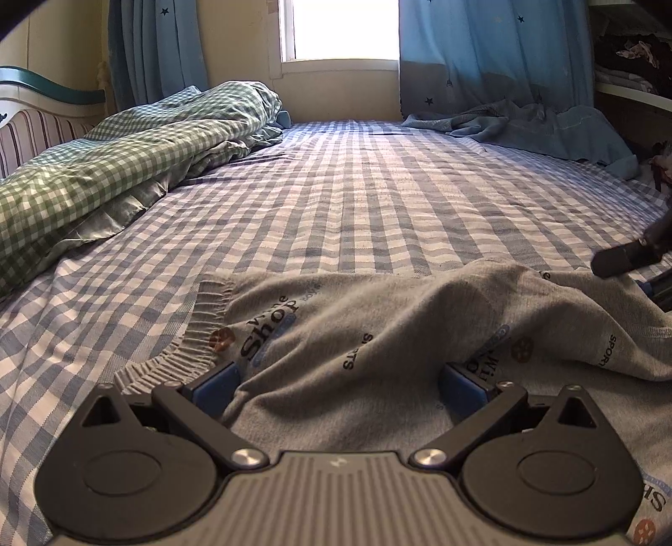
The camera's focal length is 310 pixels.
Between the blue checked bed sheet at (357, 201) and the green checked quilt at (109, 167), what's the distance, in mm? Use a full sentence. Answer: The actual distance between the blue checked bed sheet at (357, 201) and the green checked quilt at (109, 167) is close to 373 mm.
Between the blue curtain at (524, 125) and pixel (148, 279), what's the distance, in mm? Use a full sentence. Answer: The actual distance between the blue curtain at (524, 125) and pixel (148, 279) is close to 1276 mm.
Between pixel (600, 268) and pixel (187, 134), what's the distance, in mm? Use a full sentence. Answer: The actual distance between pixel (600, 268) and pixel (187, 134) is close to 637 mm.
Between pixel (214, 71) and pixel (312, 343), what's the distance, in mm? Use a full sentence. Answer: The actual distance between pixel (214, 71) and pixel (312, 343) is close to 1404 mm.
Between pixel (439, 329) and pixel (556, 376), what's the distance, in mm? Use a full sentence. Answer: The actual distance between pixel (439, 329) and pixel (556, 376) is close to 79 mm.
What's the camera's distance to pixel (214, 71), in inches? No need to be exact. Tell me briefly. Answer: Measured from the camera, pixel (214, 71) is 40 in away.
